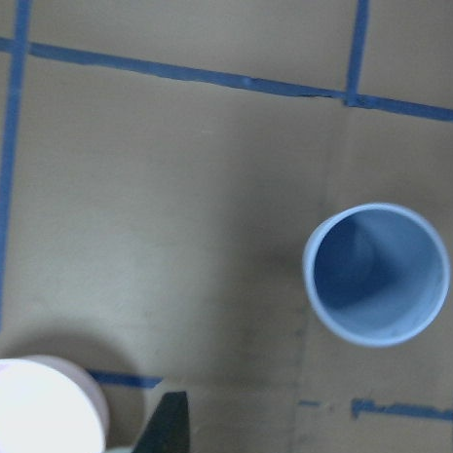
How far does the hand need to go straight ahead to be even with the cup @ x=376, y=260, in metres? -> ~0.190 metres.
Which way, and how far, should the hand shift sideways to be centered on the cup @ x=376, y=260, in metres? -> Right 0.055 metres.
